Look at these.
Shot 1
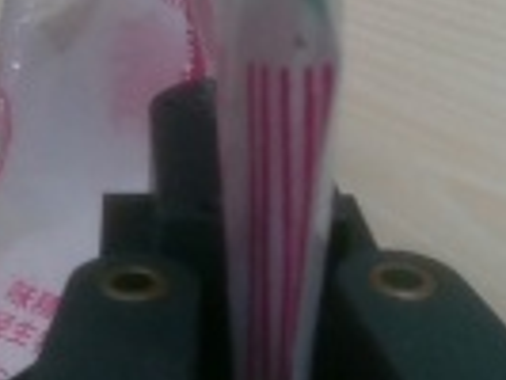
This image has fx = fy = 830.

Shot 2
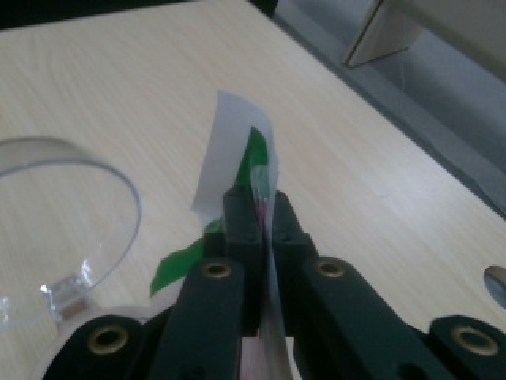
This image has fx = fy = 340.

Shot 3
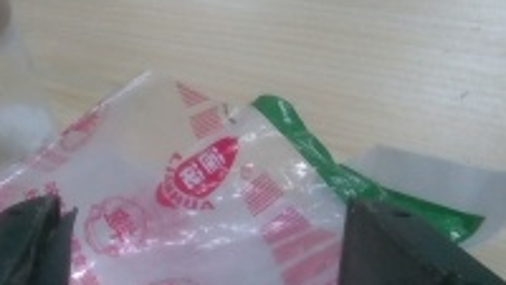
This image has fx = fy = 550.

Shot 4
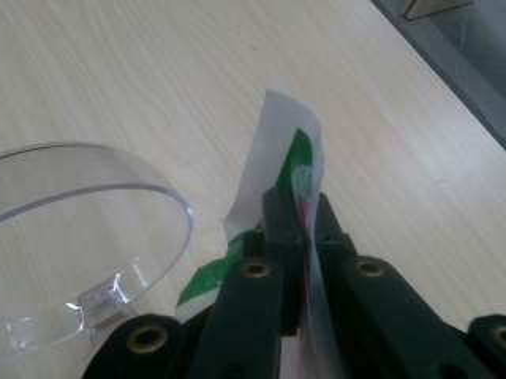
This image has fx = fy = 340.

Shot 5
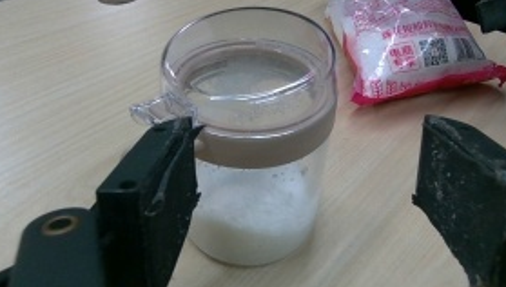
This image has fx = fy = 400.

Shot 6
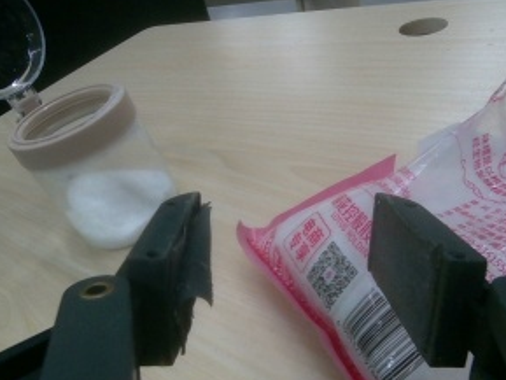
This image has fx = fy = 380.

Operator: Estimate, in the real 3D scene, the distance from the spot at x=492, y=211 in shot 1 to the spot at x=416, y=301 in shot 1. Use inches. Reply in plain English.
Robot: Estimated: 7.7 in.
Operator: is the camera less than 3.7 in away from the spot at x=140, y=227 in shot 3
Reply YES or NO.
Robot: NO
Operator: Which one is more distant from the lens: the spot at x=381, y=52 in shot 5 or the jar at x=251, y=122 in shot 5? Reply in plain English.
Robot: The spot at x=381, y=52 in shot 5, I'd say.
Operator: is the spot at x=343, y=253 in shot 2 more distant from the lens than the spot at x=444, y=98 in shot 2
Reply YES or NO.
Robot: NO
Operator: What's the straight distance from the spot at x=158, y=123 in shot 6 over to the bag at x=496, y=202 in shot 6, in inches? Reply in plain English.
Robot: It's about 13.2 in.
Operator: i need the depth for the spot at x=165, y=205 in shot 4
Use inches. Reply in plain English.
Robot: Approximately 10.5 in.
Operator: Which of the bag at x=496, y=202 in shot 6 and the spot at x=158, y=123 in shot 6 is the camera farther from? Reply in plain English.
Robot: The spot at x=158, y=123 in shot 6, it's more distant.
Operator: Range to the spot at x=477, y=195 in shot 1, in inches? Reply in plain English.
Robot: Depth: 10.4 in.
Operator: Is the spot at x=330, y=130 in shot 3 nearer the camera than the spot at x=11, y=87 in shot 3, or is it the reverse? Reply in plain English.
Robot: It's the spot at x=11, y=87 in shot 3.
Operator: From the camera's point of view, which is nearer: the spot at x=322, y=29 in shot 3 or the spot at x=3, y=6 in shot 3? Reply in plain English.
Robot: The spot at x=3, y=6 in shot 3.
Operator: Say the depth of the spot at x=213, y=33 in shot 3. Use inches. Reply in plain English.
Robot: Approximately 13.7 in.
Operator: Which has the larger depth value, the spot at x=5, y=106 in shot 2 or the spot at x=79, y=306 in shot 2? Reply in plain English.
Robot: The spot at x=5, y=106 in shot 2 is the more distant one.
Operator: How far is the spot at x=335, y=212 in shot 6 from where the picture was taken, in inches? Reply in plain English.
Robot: Roughly 6.7 in from the viewpoint.
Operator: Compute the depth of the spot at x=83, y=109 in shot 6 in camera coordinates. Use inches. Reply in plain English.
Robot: 10.4 in or so.
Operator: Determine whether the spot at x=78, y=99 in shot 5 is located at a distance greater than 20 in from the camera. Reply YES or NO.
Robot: NO
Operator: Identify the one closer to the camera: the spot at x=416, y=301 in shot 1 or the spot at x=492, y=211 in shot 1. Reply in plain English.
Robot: The spot at x=416, y=301 in shot 1 is closest.
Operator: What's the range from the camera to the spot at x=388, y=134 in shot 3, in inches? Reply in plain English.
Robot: Estimated at 10.2 in.
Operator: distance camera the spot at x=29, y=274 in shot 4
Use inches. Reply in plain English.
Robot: 8.9 in from the camera.
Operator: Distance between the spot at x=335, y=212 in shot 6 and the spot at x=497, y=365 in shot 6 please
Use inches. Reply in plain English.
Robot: It comes to 4.3 in.
